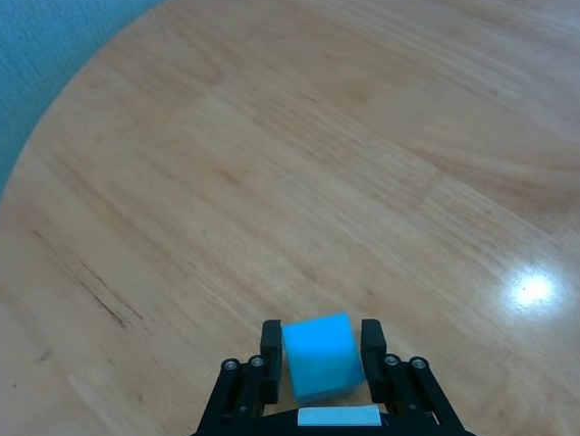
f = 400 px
- light blue block position in the image: <323, 355>
- distance camera to pixel <213, 95>: 29.2 centimeters.
- distance from camera to pixel <343, 135>: 26.9 centimeters.
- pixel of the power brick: Not in the image.
